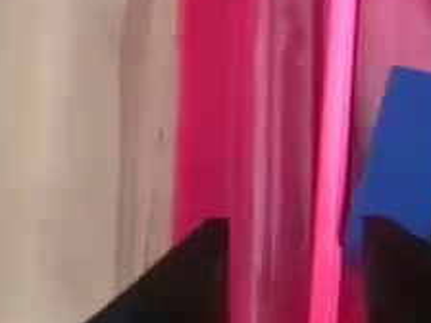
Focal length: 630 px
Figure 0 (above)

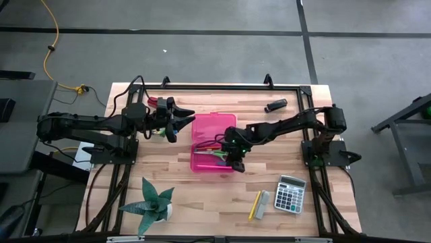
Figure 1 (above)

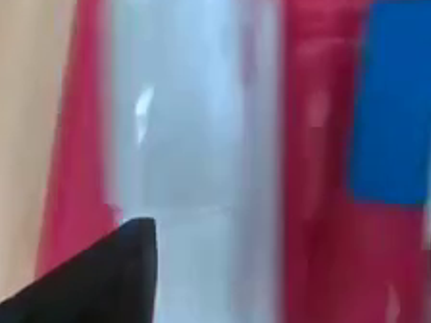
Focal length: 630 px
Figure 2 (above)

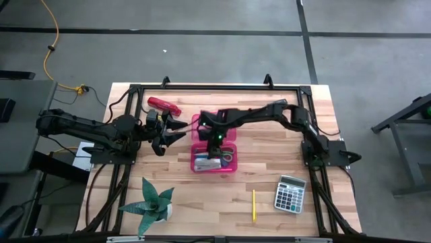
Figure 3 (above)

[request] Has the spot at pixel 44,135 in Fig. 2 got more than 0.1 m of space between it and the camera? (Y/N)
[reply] Y.
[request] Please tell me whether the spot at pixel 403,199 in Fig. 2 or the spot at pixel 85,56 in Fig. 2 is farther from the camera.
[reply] The spot at pixel 85,56 in Fig. 2.
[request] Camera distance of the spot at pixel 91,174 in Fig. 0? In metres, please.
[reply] 0.197 m.
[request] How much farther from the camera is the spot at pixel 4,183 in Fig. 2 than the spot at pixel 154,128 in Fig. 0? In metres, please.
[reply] 0.035 m.
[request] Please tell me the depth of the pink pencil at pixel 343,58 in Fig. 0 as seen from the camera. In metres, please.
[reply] 0.156 m.
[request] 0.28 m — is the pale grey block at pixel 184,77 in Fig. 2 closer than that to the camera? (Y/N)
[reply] Y.
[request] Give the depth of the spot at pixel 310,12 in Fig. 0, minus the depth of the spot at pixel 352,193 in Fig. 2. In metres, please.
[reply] 0.027 m.
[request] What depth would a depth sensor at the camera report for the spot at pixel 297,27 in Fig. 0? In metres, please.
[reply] 0.173 m.
